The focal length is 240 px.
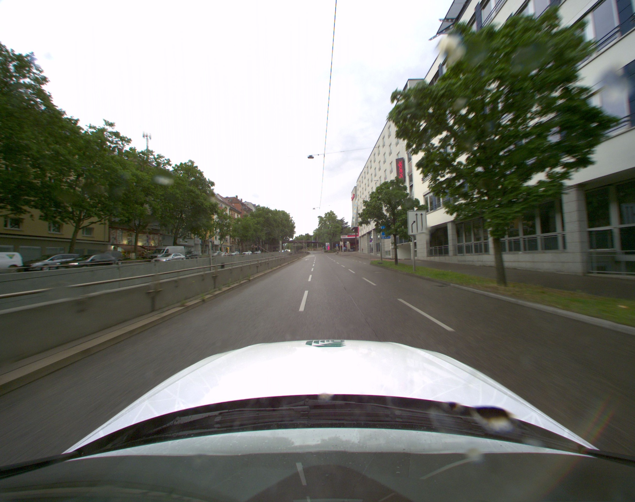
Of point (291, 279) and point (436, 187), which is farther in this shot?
point (291, 279)

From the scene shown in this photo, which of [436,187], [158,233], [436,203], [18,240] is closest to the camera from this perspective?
[436,187]

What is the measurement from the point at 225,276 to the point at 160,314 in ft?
16.3

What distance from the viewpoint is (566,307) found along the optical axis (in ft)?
18.0

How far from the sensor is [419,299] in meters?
7.10

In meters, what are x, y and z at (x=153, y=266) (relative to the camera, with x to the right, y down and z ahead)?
(-13.46, 1.31, 18.97)

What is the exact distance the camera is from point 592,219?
1523 cm

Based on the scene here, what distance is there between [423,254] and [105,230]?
4689 cm

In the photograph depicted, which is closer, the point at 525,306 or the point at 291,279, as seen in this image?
the point at 525,306

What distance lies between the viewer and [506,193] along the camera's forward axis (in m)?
8.57

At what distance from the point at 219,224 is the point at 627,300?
235 feet

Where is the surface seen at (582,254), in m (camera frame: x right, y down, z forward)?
(11.75, 0.20, 10.71)

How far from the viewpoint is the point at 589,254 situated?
34.5 ft

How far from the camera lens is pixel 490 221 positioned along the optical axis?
801 centimetres

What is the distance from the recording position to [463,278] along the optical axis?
11131mm

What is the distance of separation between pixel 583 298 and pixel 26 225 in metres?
46.6

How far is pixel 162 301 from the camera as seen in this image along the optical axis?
19.9ft

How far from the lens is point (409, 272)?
14441 mm

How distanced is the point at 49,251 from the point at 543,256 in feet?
161

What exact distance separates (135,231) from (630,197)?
52537 millimetres

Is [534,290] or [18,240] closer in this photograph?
[534,290]

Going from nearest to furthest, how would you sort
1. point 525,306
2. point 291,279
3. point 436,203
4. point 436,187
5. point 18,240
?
point 525,306, point 436,187, point 291,279, point 436,203, point 18,240

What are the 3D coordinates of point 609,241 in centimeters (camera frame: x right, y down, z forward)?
(1357, -39, 1122)
